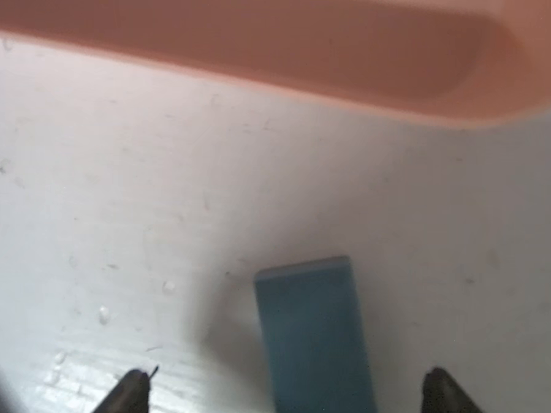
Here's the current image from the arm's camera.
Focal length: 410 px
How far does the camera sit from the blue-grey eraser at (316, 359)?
From the lens, the blue-grey eraser at (316, 359) is about 4.2 inches away.
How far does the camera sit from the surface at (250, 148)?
From the lens, the surface at (250, 148) is about 4.3 inches away.
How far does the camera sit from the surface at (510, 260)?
From the lens, the surface at (510, 260) is about 4.1 inches away.
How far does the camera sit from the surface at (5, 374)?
From the lens, the surface at (5, 374) is about 5.0 inches away.
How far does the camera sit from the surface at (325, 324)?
From the lens, the surface at (325, 324) is about 4.2 inches away.
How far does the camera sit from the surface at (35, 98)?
From the lens, the surface at (35, 98) is about 4.6 inches away.
